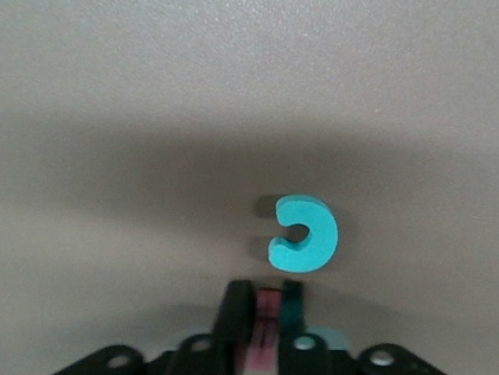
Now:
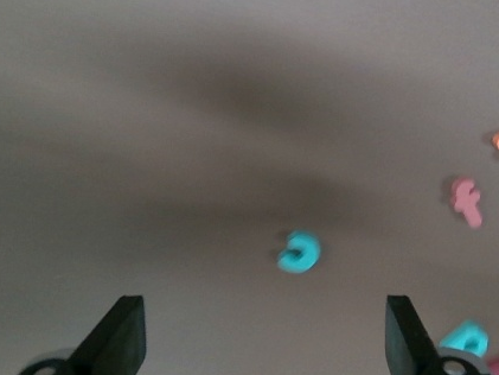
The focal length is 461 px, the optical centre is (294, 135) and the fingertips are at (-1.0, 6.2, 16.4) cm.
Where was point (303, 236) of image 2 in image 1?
[301, 203]
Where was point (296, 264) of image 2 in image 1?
[301, 256]
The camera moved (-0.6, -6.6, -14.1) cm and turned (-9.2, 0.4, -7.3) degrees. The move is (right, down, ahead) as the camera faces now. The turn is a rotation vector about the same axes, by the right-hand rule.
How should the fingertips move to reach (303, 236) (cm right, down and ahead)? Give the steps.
Match in image 1: (301, 203)
Lens distortion: small
With the camera's turn undone = (301, 203) rotated by (9.2, -0.4, 7.3) degrees = (294, 129)
Shift in y = 129 - 236 = -107 px
Pixels from centre = 129 - 135 = -6 px
Depth = (focal length * move down - pixels from centre * move ahead) / shift = (461 * (-6.6) - (-6) * (-14.1)) / (-107) = (-3042.6 - 84.6) / (-107) = -3127.2 / (-107) = 29.2 cm
Right of the camera = (x - centre x) * depth / focal length = (303 - 294) * 29.2 / 461 = 0.6 cm
Down from the camera = (y - centre y) * depth / focal length = (236 - 135) * 29.2 / 461 = 6.4 cm
From the fingertips = (right, down, depth) - fingertips = (0.6, 6.4, 29.2) - (-1.0, 6.2, 16.4) = (1.6, 0.2, 12.8) cm
Is that point where the fingertips would close? no
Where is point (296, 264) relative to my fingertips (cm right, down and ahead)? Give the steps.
Match in image 1: (301, 256)
Lens distortion: small
With the camera's turn undone = (301, 256) rotated by (9.2, -0.4, 7.3) degrees = (287, 179)
Shift in y = 179 - 264 = -85 px
Pixels from centre = 179 - 135 = 44 px
Depth = (focal length * move down - pixels from centre * move ahead) / shift = (461 * (-6.6) - 44 * (-14.1)) / (-85) = (-3042.6 - (-620.4)) / (-85) = -2422.2 / (-85) = 28.5 cm
Right of the camera = (x - centre x) * depth / focal length = (296 - 294) * 28.5 / 461 = 0.1 cm
Down from the camera = (y - centre y) * depth / focal length = (264 - 135) * 28.5 / 461 = 8.0 cm
From the fingertips = (right, down, depth) - fingertips = (0.1, 8.0, 28.5) - (-1.0, 6.2, 16.4) = (1.1, 1.8, 12.1) cm
Is that point where the fingertips would close? no
